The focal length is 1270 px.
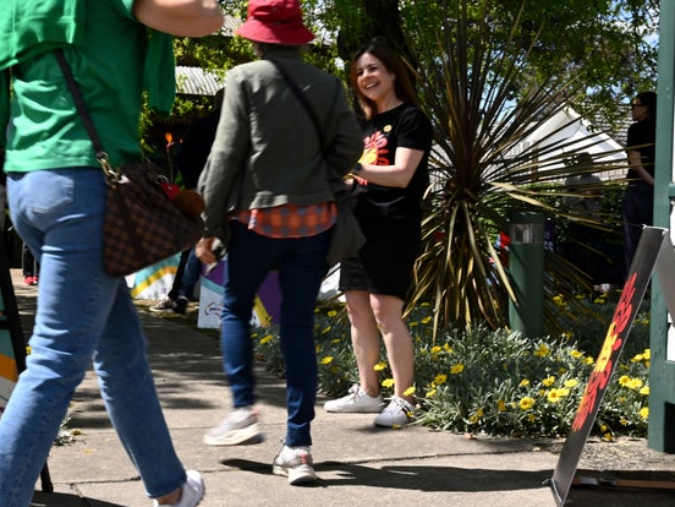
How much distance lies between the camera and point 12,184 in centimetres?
346

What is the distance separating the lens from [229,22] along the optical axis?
1817 cm

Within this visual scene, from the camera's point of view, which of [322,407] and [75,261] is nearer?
[75,261]

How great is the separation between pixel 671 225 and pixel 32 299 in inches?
322

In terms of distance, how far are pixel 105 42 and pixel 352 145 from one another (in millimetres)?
1574

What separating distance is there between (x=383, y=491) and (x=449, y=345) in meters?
2.62

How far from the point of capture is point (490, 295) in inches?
305

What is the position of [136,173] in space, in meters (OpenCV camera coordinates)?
(-0.53, -0.21, 3.39)

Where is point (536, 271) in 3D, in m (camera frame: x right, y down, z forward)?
(1.16, 0.10, 7.38)

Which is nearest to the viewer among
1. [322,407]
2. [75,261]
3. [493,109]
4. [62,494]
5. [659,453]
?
[75,261]

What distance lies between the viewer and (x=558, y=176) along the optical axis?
817 centimetres

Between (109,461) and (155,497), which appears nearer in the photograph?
(155,497)

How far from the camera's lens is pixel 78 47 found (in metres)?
3.33

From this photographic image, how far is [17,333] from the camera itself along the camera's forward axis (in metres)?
4.28

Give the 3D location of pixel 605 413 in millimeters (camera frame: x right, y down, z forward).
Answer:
(1229, 732, 5774)

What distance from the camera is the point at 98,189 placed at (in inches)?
131

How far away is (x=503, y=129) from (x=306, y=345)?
12.4 ft

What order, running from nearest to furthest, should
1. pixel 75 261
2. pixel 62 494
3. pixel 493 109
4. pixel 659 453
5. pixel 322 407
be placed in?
pixel 75 261
pixel 62 494
pixel 659 453
pixel 322 407
pixel 493 109

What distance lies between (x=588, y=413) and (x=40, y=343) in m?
1.95

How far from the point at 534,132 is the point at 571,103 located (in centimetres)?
32

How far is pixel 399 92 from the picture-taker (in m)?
5.80

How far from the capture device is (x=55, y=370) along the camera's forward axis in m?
3.30
